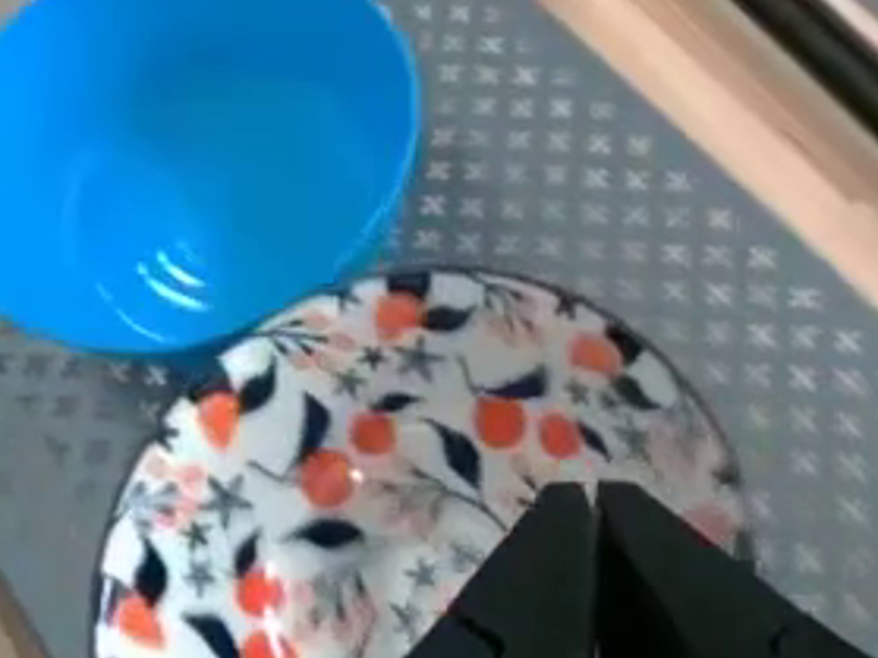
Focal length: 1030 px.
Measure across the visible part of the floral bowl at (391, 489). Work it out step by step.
Physical span ≈ 11.4 cm
Opposite edges: (98, 613), (661, 361)
Span in pixels = √((661 - 98)² + (613 - 361)²) = 617 px
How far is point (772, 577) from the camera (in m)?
0.244
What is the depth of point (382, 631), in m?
0.222
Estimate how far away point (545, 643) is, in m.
0.069
